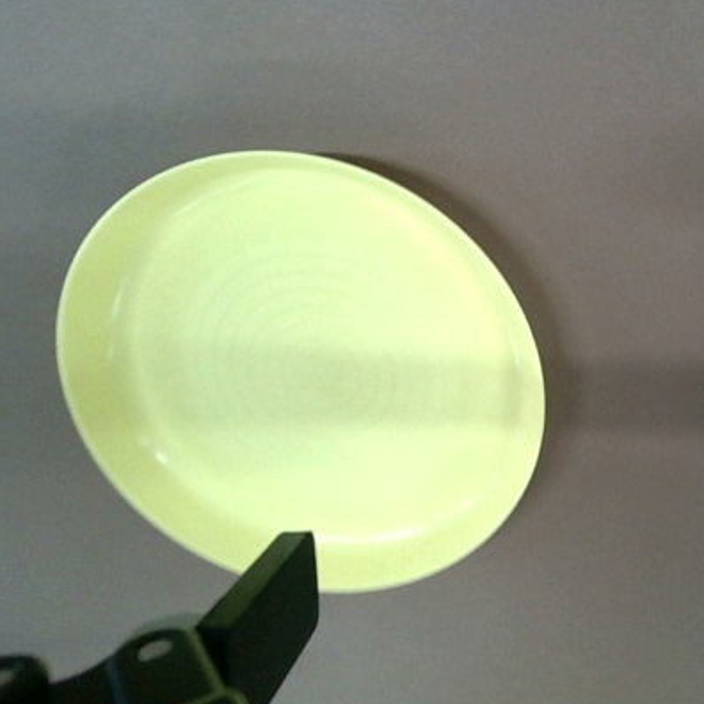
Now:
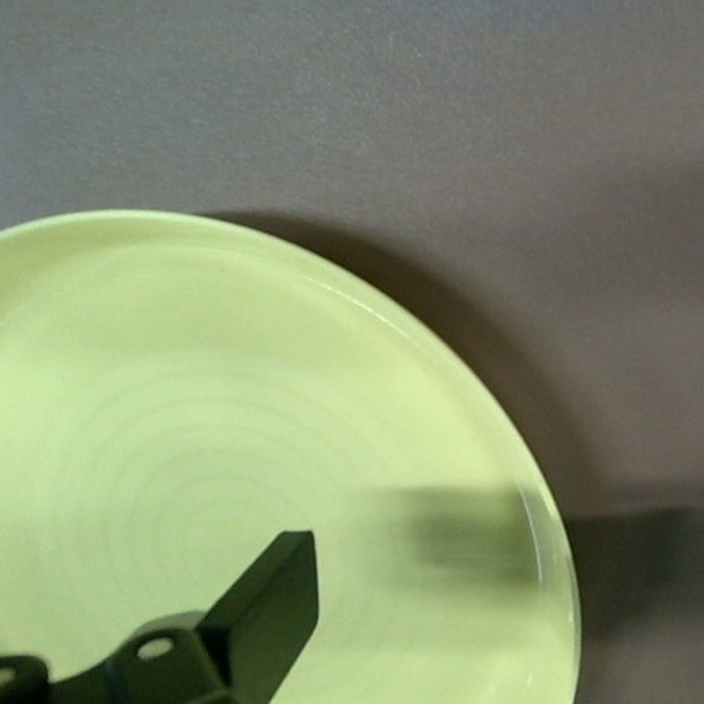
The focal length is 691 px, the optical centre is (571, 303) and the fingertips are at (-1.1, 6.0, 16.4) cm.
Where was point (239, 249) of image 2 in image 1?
[346, 177]
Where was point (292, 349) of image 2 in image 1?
[373, 244]
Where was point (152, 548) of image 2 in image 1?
[262, 364]
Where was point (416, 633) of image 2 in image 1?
[437, 429]
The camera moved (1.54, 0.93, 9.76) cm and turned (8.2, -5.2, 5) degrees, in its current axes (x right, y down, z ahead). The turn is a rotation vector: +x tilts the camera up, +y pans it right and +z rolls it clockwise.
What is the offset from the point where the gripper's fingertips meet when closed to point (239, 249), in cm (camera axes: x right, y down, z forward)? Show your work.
Match in image 1: (346, 177)
Lens distortion: small
Without the rotation = (346, 177) rotated by (-8.2, 5.2, -5) degrees = (411, 296)
Parallax in x = 411 - 239 = 172 px
Pixels from centre = 411 - 571 = -160 px
Depth = (focal length * move right - pixels from centre * move ahead) / parallax = (691 * 1.54 - (-160) * 9.76) / 172 = (1064.14 - (-1561.6)) / 172 = 2625.74 / 172 = 15.3 cm
Right of the camera = (x - centre x) * depth / focal length = (239 - 571) * 15.3 / 691 = -7.4 cm
Down from the camera = (y - centre y) * depth / focal length = (249 - 303) * 15.3 / 691 = -1.2 cm
From the fingertips = (right, down, depth) - fingertips = (-7.4, -1.2, 15.3) - (-1.1, 6.0, 16.4) = (-6.3, -7.2, -1.1) cm
Between the fingers? no
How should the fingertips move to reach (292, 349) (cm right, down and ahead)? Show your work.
Match in image 1: (373, 244)
Lens distortion: small
Without the rotation = (373, 244) rotated by (-8.2, 5.2, -5) degrees = (439, 358)
Parallax in x = 439 - 292 = 147 px
Pixels from centre = 439 - 571 = -132 px
Depth = (focal length * move right - pixels from centre * move ahead) / parallax = (691 * 1.54 - (-132) * 9.76) / 147 = (1064.14 - (-1288.32)) / 147 = 2352.46 / 147 = 16.0 cm
Right of the camera = (x - centre x) * depth / focal length = (292 - 571) * 16.0 / 691 = -6.5 cm
Down from the camera = (y - centre y) * depth / focal length = (349 - 303) * 16.0 / 691 = 1.1 cm
From the fingertips = (right, down, depth) - fingertips = (-6.5, 1.1, 16.0) - (-1.1, 6.0, 16.4) = (-5.4, -4.9, -0.4) cm
Between the fingers? no
